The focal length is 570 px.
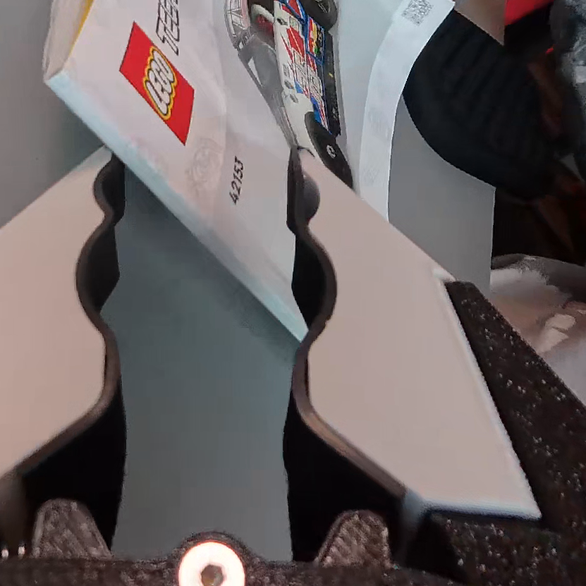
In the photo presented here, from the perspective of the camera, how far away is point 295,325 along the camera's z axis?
18.8 cm

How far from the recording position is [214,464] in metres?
0.20

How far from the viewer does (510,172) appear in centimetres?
41.3

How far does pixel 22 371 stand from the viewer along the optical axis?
2.89 inches

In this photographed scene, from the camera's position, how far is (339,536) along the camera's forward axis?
64 mm

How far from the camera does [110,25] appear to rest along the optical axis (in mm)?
132

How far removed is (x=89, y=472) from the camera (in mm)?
74

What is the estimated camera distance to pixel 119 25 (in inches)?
5.32
